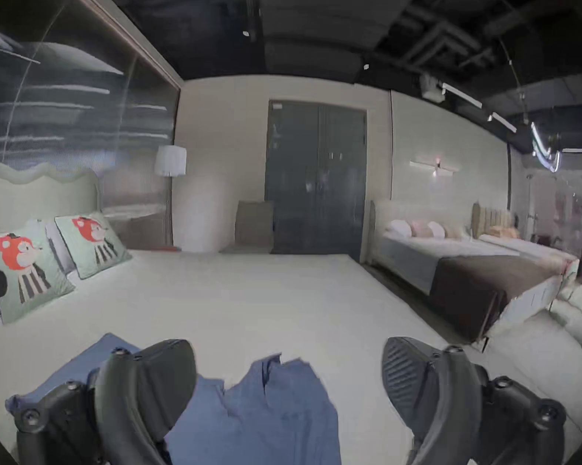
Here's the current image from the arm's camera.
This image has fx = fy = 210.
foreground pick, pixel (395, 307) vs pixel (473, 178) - Pixel (395, 307).
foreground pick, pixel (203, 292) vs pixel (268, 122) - Pixel (203, 292).
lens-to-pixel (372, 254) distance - 291 cm.
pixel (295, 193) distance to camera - 289 cm.
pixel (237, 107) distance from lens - 263 cm.
